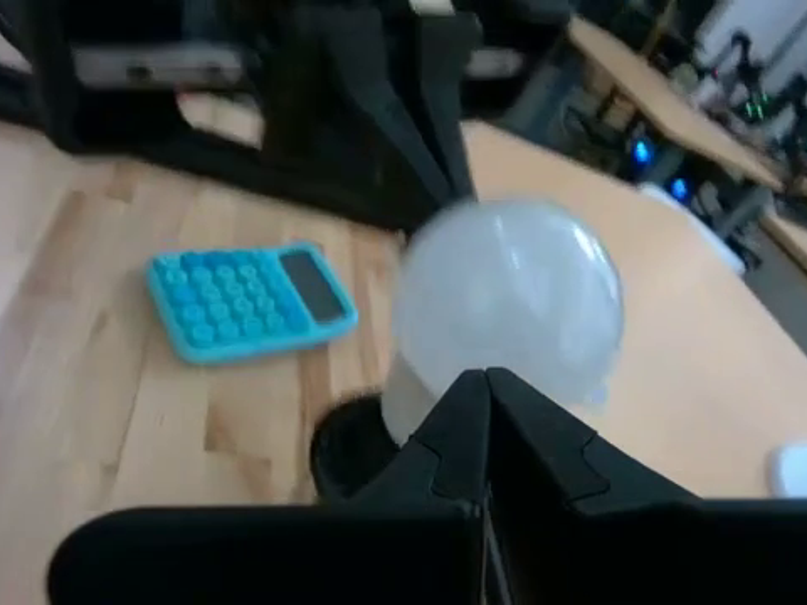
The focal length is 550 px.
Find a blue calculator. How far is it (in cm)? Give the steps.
Pixel: (249, 299)
Edges: (158, 313), (341, 286)
Size in pixels = sqrt((341 - 158)^2 + (313 - 286)^2) = 185 px
Physical size: about 16.0 cm
Depth = focal length * physical size / size in pixels = 550 * 16.0 / 185 = 47.6 cm
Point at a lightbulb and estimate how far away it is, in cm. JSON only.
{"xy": [508, 320], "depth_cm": 13.6}
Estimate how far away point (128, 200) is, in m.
0.500
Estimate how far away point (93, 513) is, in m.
0.310
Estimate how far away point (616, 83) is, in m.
2.746
